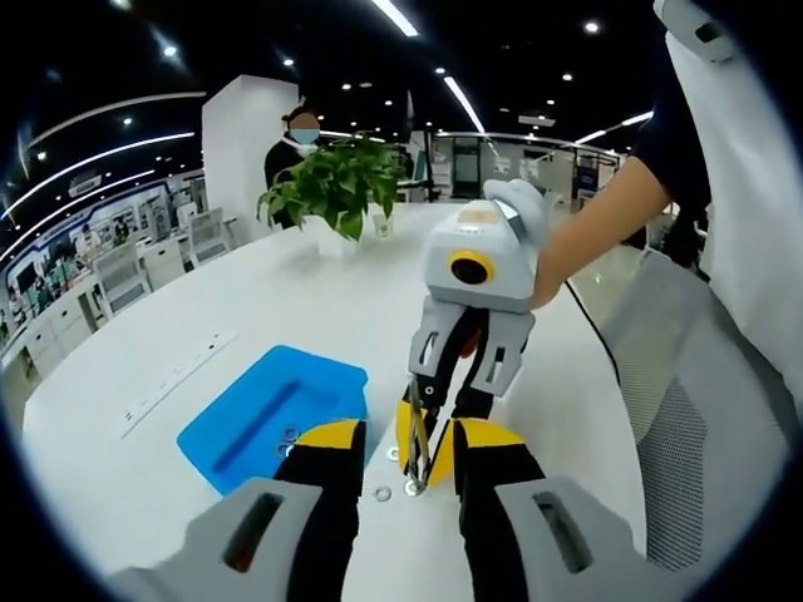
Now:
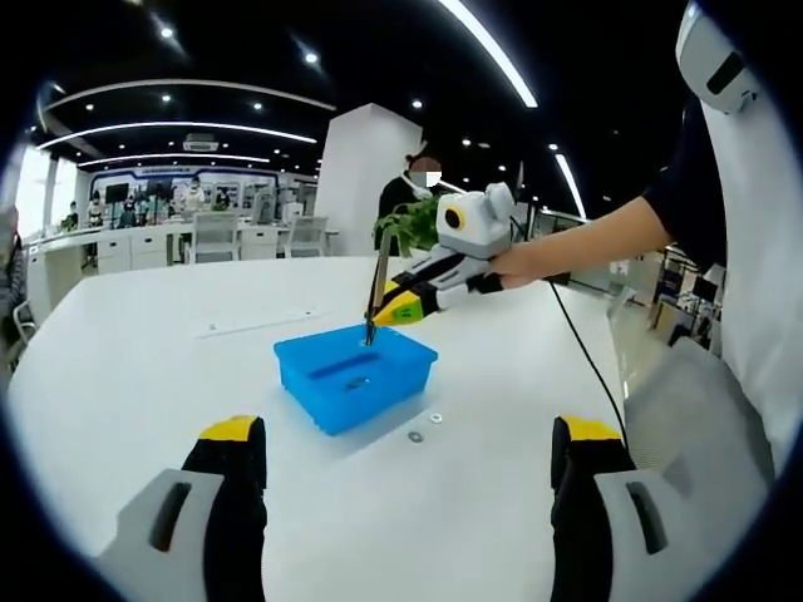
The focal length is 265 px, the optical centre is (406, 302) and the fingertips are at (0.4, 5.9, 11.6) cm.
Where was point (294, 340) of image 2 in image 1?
[196, 419]
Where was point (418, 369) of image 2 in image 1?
[351, 398]
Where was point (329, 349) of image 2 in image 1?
[238, 409]
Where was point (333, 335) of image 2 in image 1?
[238, 386]
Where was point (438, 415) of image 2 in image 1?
[396, 449]
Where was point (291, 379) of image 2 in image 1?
[207, 474]
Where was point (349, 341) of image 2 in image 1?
[256, 386]
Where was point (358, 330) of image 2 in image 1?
[267, 361]
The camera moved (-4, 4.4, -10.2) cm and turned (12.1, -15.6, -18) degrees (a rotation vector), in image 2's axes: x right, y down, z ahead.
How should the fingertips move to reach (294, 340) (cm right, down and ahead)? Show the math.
Same point in image 1: (196, 419)
Lens distortion: too large to triangulate
Depth by eye ≈ 29.3 cm
Right of the camera ≈ -13.4 cm
Down from the camera ≈ 4.5 cm
Offset = (right, down, depth) − fingertips = (-13.4, 4.5, 29.3) − (0.4, 5.9, 11.6) = (-13.8, -1.4, 17.7) cm
Would closing now pinch that exact spot? no
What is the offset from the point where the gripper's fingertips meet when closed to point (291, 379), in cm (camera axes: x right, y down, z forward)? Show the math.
Same point in image 1: (207, 474)
Lens distortion: too large to triangulate
Depth by eye ≈ 25.1 cm
Right of the camera ≈ -12.1 cm
Down from the camera ≈ 8.0 cm
Offset = (right, down, depth) − fingertips = (-12.1, 8.0, 25.1) − (0.4, 5.9, 11.6) = (-12.5, 2.1, 13.5) cm
Would closing now pinch that exact spot? no
